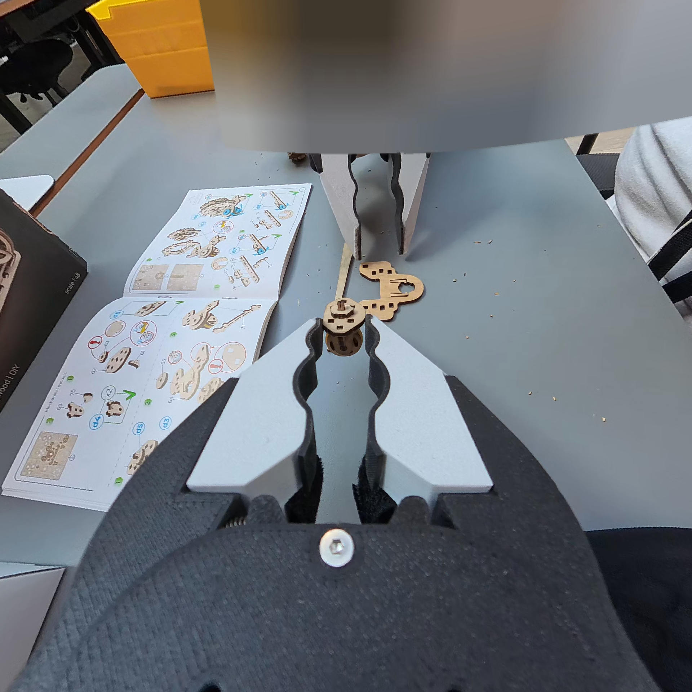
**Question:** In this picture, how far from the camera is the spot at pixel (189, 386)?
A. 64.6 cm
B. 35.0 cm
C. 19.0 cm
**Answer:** C

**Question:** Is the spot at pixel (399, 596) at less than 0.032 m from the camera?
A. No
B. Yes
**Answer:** A

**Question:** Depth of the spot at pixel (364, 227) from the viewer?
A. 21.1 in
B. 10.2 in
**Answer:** B

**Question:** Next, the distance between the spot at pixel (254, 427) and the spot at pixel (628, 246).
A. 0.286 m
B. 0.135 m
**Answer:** A

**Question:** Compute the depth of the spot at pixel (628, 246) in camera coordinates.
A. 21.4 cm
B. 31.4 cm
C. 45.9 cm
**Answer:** A

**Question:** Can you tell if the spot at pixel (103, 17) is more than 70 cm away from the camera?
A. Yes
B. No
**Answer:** B

